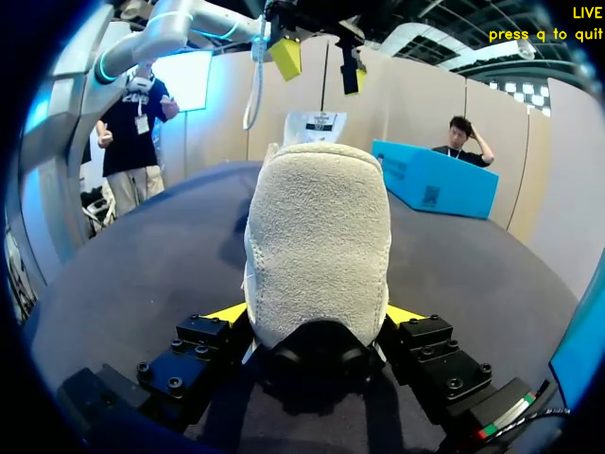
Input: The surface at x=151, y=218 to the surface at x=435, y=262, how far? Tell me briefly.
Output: I'd say 0.463 m.
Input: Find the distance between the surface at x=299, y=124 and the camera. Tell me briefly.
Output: Depth: 0.193 m.
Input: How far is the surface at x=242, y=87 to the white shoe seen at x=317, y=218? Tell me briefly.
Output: Just about 2.147 m.
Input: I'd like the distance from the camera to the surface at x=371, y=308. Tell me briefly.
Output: 0.082 m or so.
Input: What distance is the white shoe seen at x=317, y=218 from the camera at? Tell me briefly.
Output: The depth is 0.081 m.
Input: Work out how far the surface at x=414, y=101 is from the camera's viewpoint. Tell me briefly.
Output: I'd estimate 1.401 m.
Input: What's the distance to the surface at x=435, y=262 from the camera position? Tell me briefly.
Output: Around 0.228 m.
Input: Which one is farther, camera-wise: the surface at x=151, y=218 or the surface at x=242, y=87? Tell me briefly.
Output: It would be the surface at x=242, y=87.
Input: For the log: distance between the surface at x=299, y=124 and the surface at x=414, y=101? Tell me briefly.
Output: Straight line: 1.891 m.
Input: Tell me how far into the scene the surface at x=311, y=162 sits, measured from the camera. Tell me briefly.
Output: The surface at x=311, y=162 sits about 0.080 m away.
